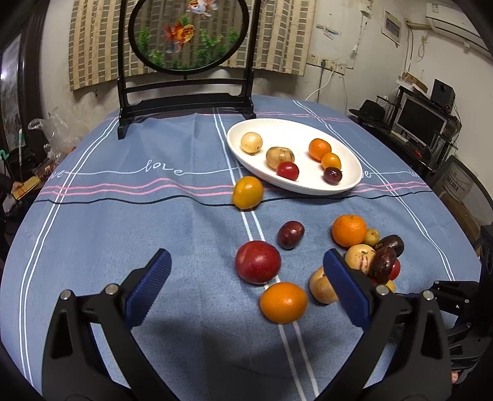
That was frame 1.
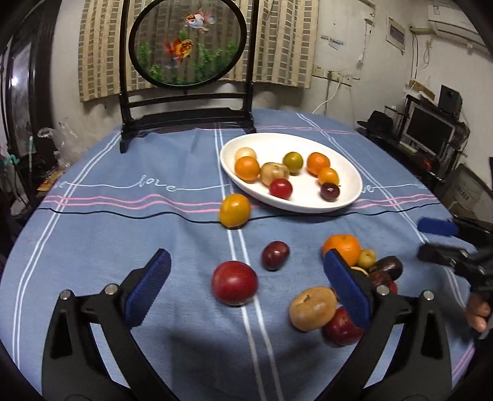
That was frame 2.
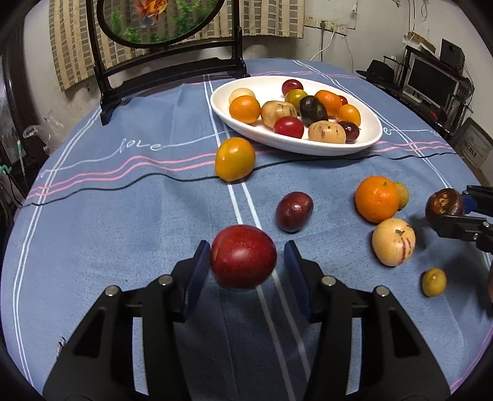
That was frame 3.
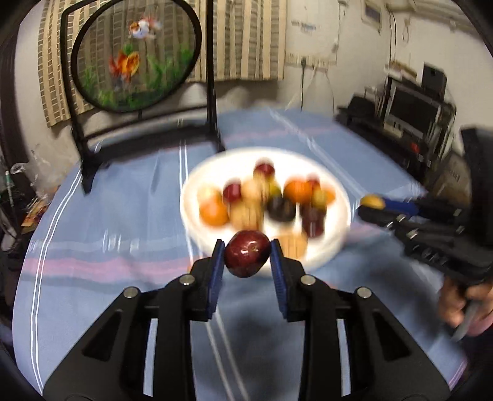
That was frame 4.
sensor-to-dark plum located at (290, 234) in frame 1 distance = 19.6cm
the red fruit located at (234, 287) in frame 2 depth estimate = 14.2cm
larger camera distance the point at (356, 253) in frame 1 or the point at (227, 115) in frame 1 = the point at (227, 115) in frame 1
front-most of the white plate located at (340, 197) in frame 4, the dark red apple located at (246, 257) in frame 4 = the dark red apple
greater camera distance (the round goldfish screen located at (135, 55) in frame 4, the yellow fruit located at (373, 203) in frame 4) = the round goldfish screen
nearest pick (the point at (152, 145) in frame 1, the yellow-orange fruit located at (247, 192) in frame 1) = the yellow-orange fruit located at (247, 192) in frame 1
